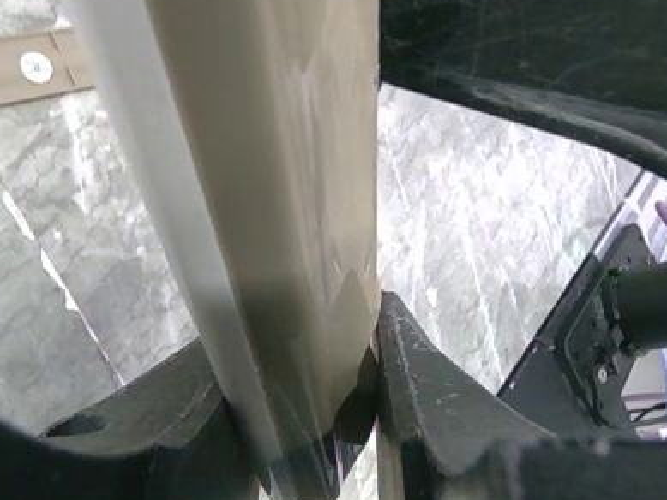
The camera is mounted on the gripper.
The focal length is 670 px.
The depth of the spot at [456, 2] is 6 centimetres.
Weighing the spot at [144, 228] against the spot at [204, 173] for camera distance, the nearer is the spot at [204, 173].
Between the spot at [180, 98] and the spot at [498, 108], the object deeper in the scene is the spot at [498, 108].
